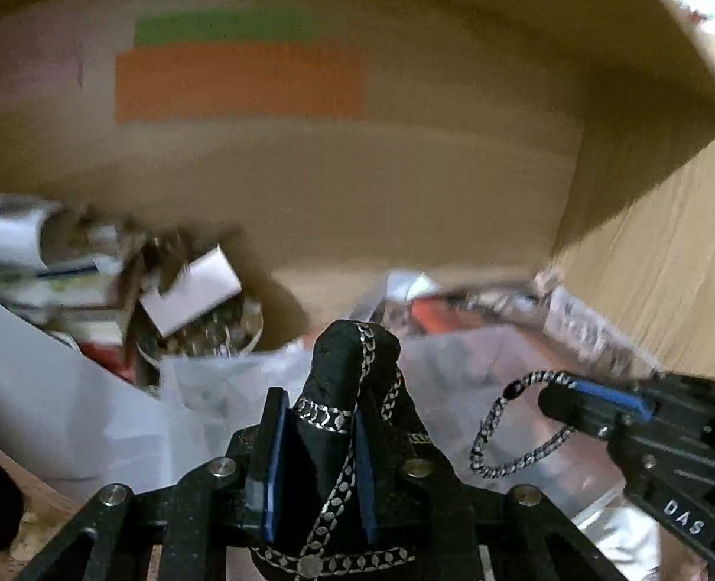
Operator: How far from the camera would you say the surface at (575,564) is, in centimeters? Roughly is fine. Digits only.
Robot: 5
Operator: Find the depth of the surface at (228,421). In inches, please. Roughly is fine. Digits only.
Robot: 9
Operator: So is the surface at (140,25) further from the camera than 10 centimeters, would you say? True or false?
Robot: True
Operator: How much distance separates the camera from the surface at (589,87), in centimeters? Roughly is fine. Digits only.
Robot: 35
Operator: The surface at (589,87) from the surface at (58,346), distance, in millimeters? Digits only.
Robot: 601
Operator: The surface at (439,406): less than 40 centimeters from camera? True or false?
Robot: True
